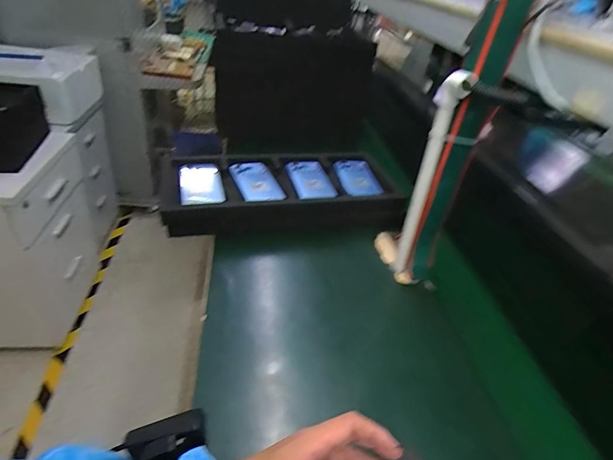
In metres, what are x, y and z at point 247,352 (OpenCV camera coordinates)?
(-0.079, 0.162, 0.499)

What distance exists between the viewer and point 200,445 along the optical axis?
13.02 inches

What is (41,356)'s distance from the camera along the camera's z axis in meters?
1.25

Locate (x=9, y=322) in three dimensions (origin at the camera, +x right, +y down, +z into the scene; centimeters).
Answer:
(-101.6, 31.7, 128.9)

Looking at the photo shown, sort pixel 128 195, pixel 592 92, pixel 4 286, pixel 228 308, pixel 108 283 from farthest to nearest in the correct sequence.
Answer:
pixel 128 195, pixel 108 283, pixel 4 286, pixel 228 308, pixel 592 92

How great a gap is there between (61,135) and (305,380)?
1.39m

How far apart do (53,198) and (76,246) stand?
0.690 ft

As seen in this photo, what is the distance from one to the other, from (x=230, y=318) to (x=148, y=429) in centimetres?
19.7

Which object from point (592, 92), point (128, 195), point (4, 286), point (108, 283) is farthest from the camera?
point (128, 195)

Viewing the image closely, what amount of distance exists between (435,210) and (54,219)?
1158 millimetres

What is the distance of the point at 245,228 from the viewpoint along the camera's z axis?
70.4cm

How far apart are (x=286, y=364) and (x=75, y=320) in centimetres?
127.4

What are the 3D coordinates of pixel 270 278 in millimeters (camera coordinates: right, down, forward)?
(-59, 80, 615)

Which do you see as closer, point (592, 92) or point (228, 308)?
point (592, 92)

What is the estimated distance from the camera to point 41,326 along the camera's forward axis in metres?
1.35

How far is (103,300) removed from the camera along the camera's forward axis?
5.031ft

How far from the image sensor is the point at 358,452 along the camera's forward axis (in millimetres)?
358

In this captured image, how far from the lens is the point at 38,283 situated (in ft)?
4.05

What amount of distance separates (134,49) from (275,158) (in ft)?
5.61

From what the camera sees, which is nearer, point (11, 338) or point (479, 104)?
point (479, 104)

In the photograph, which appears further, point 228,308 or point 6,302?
point 6,302

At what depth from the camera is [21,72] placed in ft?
4.84

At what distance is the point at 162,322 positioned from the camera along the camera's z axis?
1440 mm
